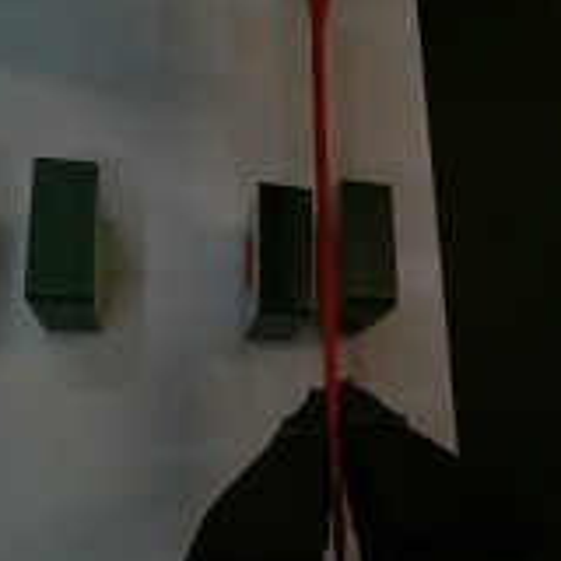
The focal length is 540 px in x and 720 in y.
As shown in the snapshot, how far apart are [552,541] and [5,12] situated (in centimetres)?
28.1

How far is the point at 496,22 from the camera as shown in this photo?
0.27 m

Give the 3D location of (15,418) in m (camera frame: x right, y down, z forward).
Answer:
(-0.094, 0.037, 0.198)

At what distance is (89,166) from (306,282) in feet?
0.26

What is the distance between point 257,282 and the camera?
0.19 metres

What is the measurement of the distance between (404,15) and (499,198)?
81 mm

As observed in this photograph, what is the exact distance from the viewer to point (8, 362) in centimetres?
20.2

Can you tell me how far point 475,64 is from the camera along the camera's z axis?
0.869ft

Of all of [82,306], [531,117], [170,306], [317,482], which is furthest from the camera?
[531,117]

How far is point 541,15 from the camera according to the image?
0.916 ft

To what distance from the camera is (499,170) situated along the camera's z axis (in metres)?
0.25

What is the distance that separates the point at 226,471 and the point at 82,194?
8.9cm

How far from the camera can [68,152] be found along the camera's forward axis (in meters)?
0.22

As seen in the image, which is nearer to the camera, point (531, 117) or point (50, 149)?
point (50, 149)

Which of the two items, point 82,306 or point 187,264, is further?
point 187,264

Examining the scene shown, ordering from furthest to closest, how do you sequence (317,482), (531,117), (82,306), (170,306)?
1. (531,117)
2. (170,306)
3. (82,306)
4. (317,482)

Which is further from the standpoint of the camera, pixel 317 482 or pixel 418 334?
pixel 418 334

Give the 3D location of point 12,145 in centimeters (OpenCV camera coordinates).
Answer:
(-10.4, -3.9, 22.1)

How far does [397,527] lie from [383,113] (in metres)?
0.19

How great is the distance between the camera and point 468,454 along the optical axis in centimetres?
21.8

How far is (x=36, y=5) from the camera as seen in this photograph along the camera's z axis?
0.778ft

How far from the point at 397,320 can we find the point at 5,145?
0.17 metres

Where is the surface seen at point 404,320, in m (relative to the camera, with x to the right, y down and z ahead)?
(0.053, 0.013, 0.228)
